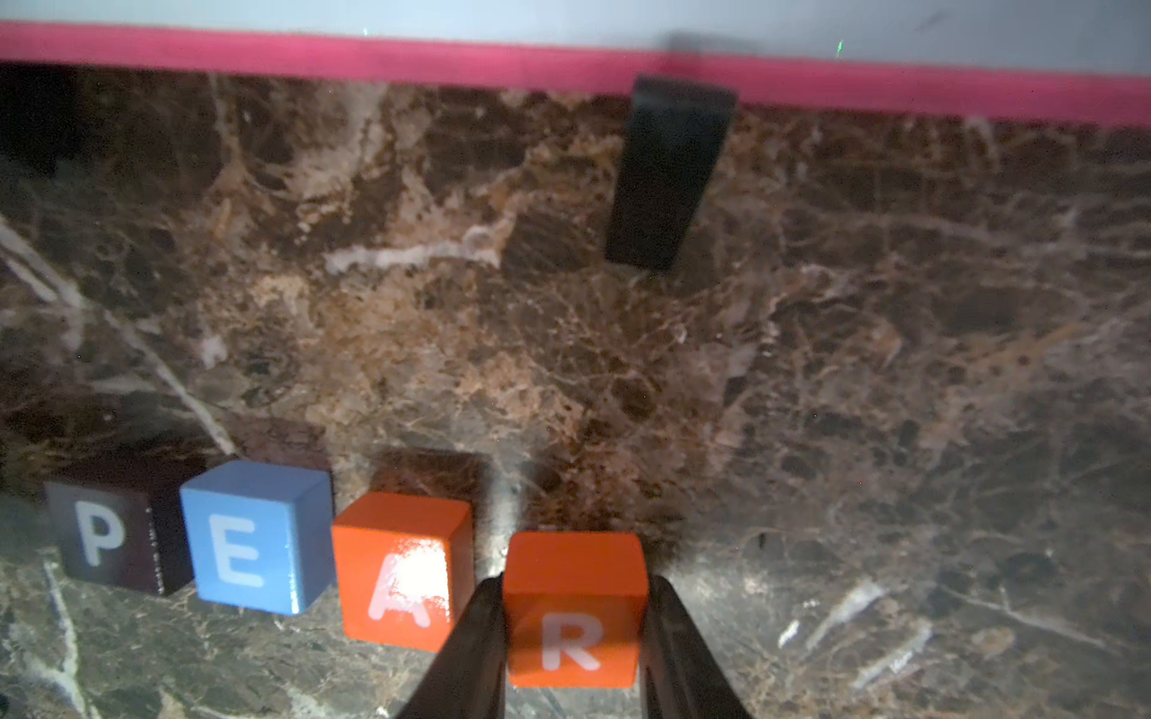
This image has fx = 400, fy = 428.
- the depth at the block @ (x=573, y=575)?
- approx. 8.4 cm
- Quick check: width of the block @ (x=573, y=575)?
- approx. 2.8 cm
